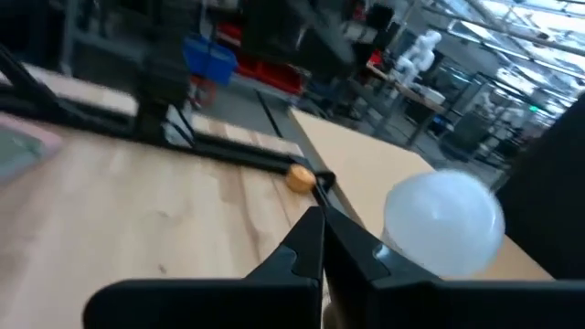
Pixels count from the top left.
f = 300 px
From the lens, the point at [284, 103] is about 3.5 m away.
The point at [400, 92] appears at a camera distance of 3.1 m.
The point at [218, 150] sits 0.6 m from the camera.
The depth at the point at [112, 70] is 2.2 m.
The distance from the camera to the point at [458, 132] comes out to 4.5 m.
